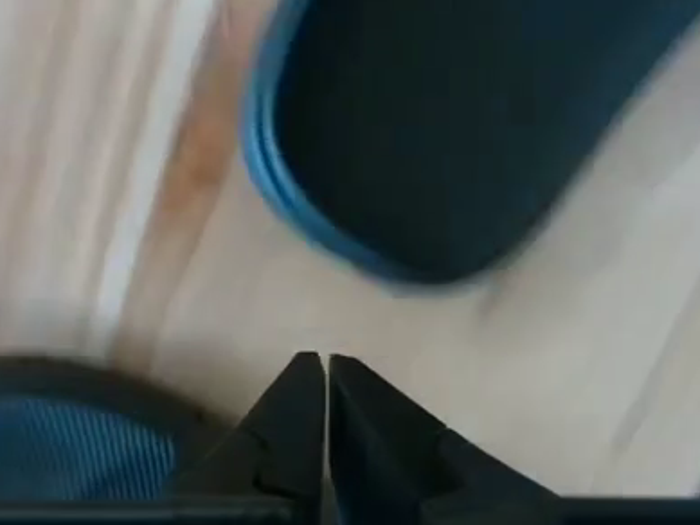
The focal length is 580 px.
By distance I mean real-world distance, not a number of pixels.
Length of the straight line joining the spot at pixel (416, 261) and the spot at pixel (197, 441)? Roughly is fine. 3 inches.
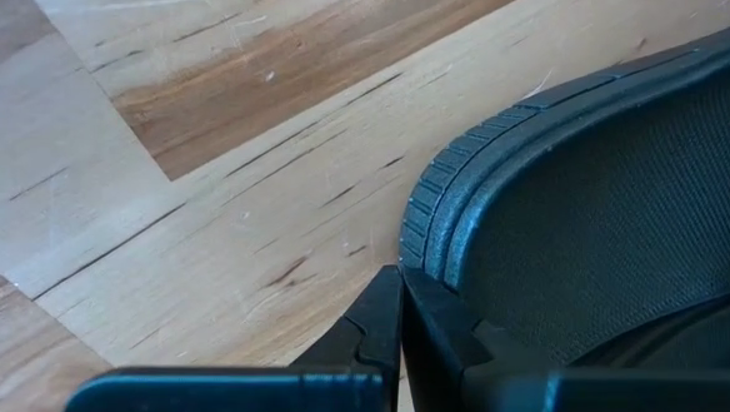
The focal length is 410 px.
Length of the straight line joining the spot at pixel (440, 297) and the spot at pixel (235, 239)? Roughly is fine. 2 inches.
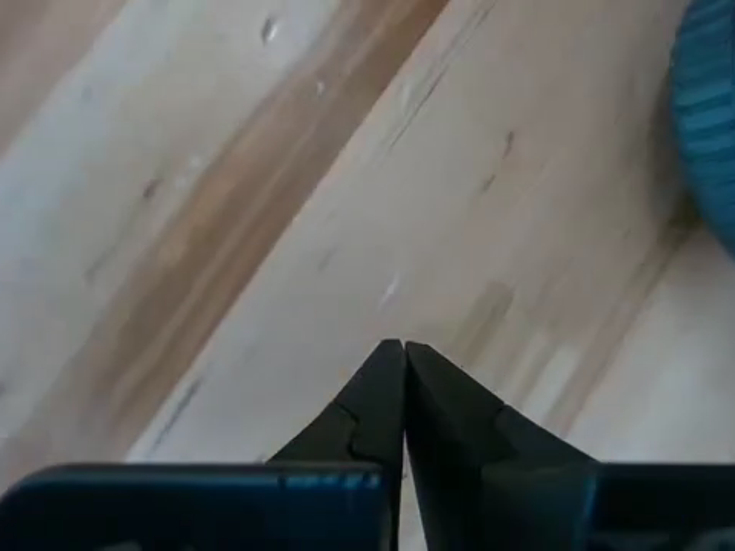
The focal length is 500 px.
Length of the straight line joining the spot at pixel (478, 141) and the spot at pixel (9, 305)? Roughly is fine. 4 inches.
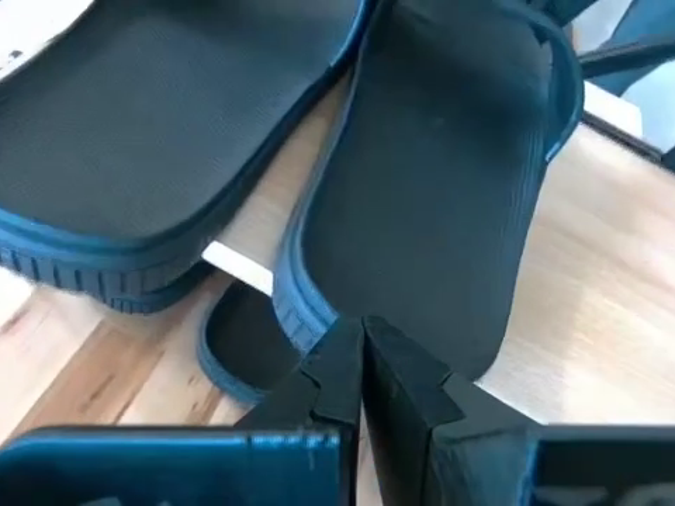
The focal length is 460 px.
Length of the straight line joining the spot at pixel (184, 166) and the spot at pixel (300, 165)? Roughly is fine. 2 inches.
